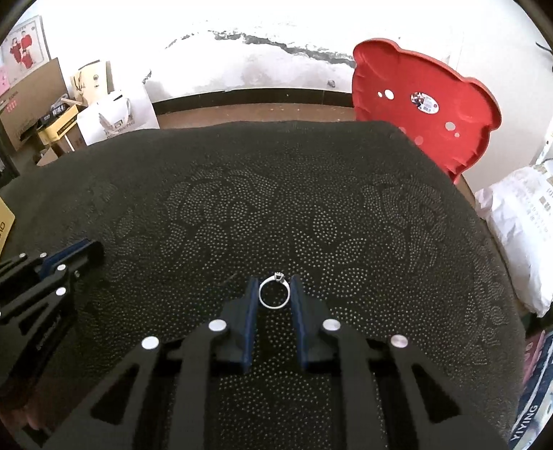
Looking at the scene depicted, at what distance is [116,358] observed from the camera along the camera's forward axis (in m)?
0.095

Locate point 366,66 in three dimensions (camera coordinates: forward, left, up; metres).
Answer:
(0.339, -0.186, 0.328)

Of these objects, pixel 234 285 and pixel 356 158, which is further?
pixel 356 158

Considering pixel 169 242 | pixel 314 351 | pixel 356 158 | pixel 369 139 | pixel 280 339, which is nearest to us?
pixel 314 351

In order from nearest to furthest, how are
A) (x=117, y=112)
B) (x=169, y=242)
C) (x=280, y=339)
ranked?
1. (x=280, y=339)
2. (x=169, y=242)
3. (x=117, y=112)

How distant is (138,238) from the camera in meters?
0.150

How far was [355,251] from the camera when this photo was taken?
14.4 cm

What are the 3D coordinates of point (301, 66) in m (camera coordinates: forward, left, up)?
(1.070, -0.149, 0.950)

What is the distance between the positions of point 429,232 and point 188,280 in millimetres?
190

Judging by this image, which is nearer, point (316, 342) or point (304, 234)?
point (316, 342)

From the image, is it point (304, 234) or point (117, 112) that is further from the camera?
point (117, 112)

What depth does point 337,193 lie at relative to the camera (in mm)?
176

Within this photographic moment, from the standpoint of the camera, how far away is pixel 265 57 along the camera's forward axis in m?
1.023

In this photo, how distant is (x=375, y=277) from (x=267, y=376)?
91 mm

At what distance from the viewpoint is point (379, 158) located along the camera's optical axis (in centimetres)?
20.9

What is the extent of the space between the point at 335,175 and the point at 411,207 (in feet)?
0.246

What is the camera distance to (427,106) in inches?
11.95

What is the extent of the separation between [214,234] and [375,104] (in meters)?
0.463

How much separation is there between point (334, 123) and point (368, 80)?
0.249 m

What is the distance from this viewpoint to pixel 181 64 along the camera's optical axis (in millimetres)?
1009

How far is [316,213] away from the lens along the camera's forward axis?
0.536 ft

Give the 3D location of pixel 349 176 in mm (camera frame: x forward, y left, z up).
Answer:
(189, -66, 44)

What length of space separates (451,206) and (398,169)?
0.229 ft
